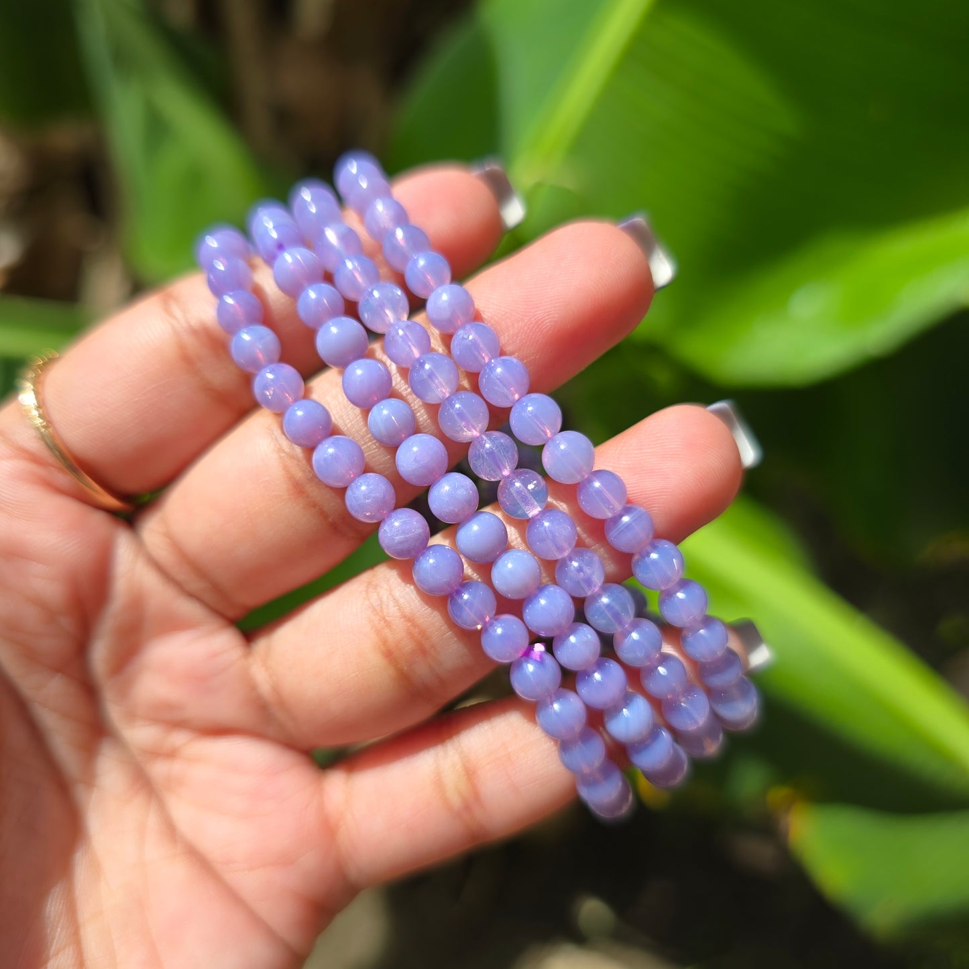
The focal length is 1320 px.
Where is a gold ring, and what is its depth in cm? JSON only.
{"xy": [51, 437], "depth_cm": 16.5}
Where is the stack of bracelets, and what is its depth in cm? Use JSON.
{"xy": [453, 496], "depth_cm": 15.4}
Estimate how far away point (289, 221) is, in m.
0.17
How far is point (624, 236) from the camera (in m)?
0.16
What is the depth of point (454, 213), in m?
0.17
